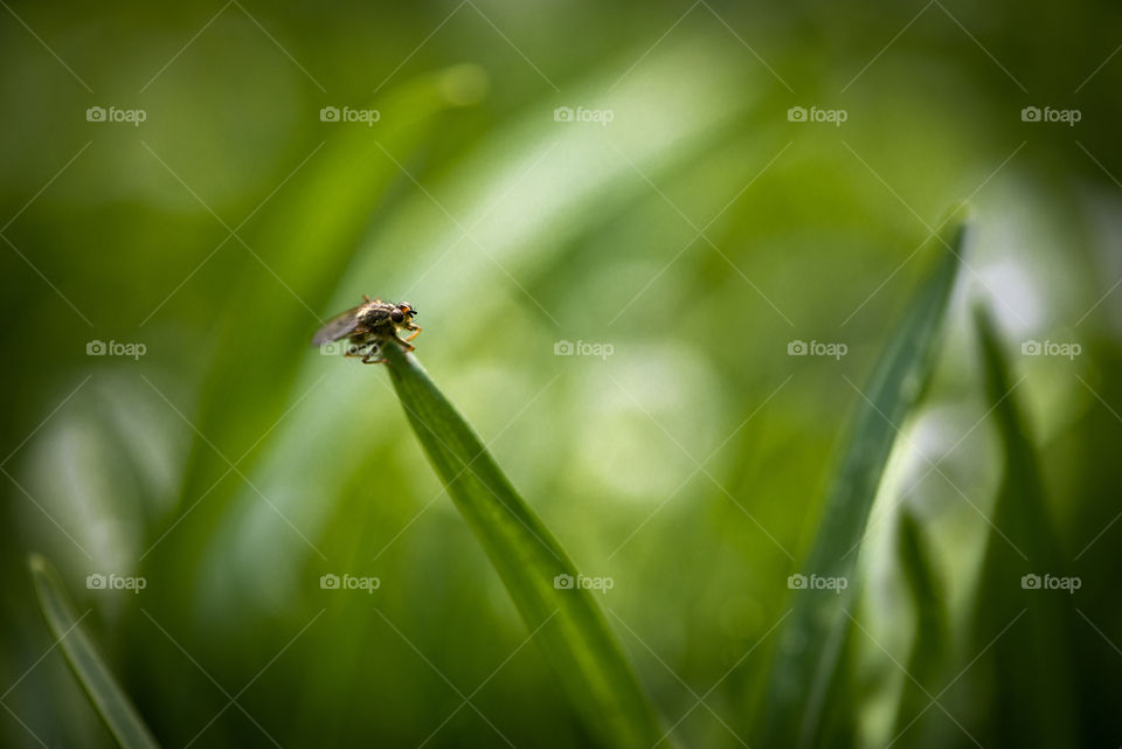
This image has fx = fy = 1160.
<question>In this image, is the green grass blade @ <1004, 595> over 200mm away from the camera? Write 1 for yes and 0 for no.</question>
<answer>0</answer>
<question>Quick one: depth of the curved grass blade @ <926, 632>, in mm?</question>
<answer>~98mm</answer>
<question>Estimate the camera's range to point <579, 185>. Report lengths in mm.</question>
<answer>~135mm</answer>
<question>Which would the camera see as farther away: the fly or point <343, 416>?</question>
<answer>Point <343, 416></answer>
